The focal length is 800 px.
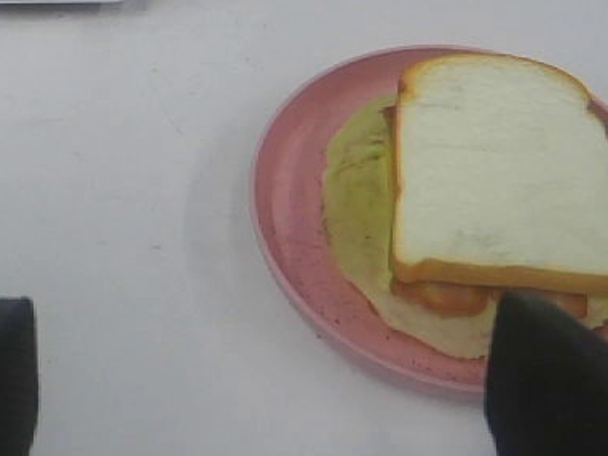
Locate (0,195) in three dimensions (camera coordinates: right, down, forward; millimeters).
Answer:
(-168, -18, 437)

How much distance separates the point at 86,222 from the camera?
1.404 ft

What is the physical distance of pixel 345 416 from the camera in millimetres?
374

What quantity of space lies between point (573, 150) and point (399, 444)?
0.534 feet

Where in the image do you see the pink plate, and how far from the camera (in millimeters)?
[288, 177], 437 millimeters

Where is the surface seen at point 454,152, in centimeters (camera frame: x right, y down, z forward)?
(7.3, -3.7, 39.2)

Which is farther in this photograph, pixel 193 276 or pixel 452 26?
pixel 452 26

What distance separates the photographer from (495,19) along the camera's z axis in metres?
0.529

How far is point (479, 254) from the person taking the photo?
363mm

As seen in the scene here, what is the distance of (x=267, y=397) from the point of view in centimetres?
37.7

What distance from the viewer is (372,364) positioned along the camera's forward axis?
0.370m

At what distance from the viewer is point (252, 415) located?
37.2 cm

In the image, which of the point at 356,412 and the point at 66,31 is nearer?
the point at 356,412

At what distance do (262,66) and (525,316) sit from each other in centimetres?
40.7

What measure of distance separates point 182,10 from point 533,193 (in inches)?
10.71

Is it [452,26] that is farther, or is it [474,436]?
[452,26]

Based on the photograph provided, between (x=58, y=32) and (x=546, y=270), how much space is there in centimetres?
34.0

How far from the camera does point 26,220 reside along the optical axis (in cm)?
42.8
